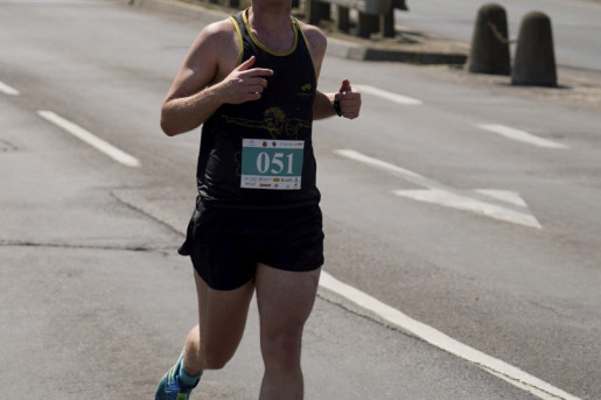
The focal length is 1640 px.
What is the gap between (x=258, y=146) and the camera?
5.42m

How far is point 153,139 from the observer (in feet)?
47.4

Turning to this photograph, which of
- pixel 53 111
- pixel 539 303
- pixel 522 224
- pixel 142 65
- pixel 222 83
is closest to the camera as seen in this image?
pixel 222 83

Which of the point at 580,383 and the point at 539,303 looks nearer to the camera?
the point at 580,383

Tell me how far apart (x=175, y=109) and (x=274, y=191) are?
0.43 m

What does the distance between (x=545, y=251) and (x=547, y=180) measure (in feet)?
9.44

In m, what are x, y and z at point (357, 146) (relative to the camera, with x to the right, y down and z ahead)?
(0.51, -0.48, 14.69)

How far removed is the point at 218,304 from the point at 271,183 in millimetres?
471

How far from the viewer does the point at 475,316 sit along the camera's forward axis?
848 cm

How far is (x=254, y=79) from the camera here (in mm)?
5270

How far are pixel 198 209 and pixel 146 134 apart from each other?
9.23 meters

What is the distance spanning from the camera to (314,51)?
18.4 feet

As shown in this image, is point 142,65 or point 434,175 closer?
point 434,175

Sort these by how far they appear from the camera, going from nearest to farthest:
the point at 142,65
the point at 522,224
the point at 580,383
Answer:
the point at 580,383
the point at 522,224
the point at 142,65

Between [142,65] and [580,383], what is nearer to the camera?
[580,383]

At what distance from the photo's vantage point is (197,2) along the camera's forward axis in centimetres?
2738

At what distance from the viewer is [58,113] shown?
15.9 m

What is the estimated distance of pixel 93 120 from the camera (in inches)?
608

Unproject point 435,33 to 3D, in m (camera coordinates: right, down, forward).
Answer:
(2.07, -2.55, 25.13)

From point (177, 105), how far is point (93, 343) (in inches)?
97.4

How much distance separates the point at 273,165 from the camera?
5.42 metres

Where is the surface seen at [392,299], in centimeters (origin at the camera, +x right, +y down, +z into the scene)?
(49, 53, 883)

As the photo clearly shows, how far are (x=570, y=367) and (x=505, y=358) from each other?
0.30m
